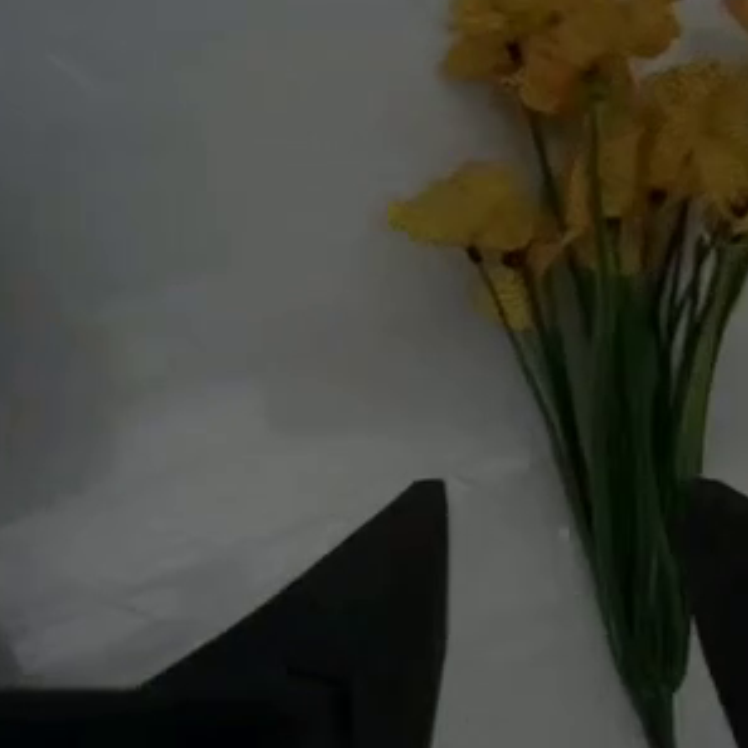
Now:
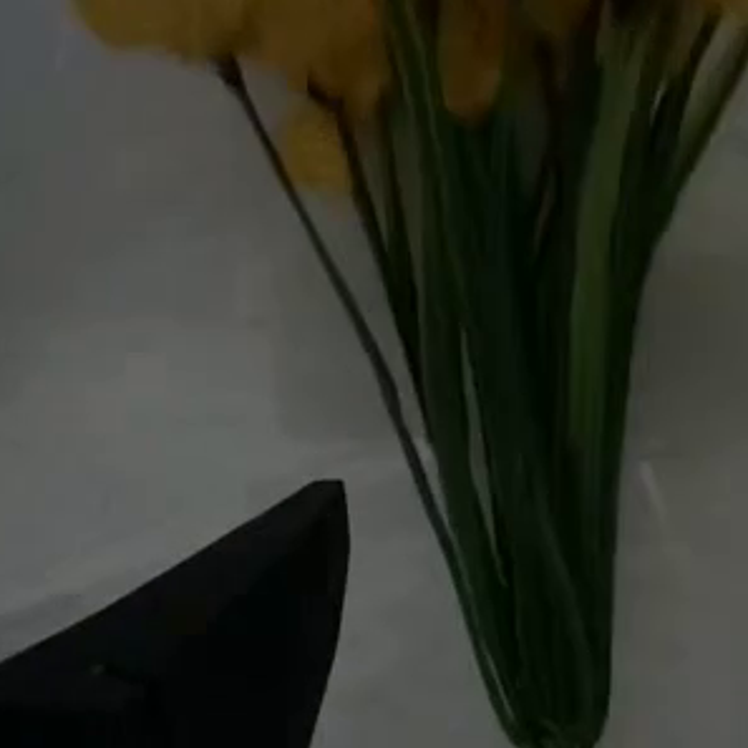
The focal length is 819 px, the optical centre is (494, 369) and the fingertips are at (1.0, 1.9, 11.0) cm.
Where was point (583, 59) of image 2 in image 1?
[674, 243]
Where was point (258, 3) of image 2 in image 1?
[494, 212]
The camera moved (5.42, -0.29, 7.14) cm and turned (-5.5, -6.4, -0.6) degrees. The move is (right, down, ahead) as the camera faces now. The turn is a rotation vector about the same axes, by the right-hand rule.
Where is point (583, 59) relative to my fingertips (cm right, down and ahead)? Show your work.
Match in image 1: (674, 243)
Lens distortion: small
With the camera's turn undone = (674, 243) rotated by (5.5, 6.4, 0.6) degrees = (779, 158)
Disparity in x = 779 − 583 = 196 px
Pixels from centre = 779 − 494 = 285 px
Depth = (focal length × move right − pixels from centre × move ahead) ÷ disparity = (819 × 5.42 − 285 × 7.14) ÷ 196 = (4438.98 − 2034.9) ÷ 196 = 2404.08 ÷ 196 = 12.3 cm
Right of the camera = (x − centre x) × depth ÷ focal length = (583 − 494) × 12.3 ÷ 819 = 1.3 cm
Down from the camera = (y − centre y) × depth ÷ focal length = (59 − 369) × 12.3 ÷ 819 = -4.7 cm
From the fingertips = (right, down, depth) − fingertips = (1.3, -4.7, 12.3) − (1.0, 1.9, 11.0) = (0.3, -6.6, 1.3) cm
Would closing now pinch that exact spot? no
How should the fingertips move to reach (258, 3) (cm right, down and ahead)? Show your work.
Match in image 1: (494, 212)
Lens distortion: small
With the camera's turn undone = (494, 212) rotated by (5.5, 6.4, 0.6) degrees = (589, 128)
Disparity in x = 589 − 258 = 331 px
Pixels from centre = 589 − 494 = 95 px
Depth = (focal length × move right − pixels from centre × move ahead) ÷ disparity = (819 × 5.42 − 95 × 7.14) ÷ 331 = (4438.98 − 678.3) ÷ 331 = 3760.68 ÷ 331 = 11.4 cm
Right of the camera = (x − centre x) × depth ÷ focal length = (258 − 494) × 11.4 ÷ 819 = -3.3 cm
Down from the camera = (y − centre y) × depth ÷ focal length = (3 − 369) × 11.4 ÷ 819 = -5.1 cm
From the fingertips = (right, down, depth) − fingertips = (-3.3, -5.1, 11.4) − (1.0, 1.9, 11.0) = (-4.3, -7.0, 0.4) cm
Would closing now pinch that exact spot? no
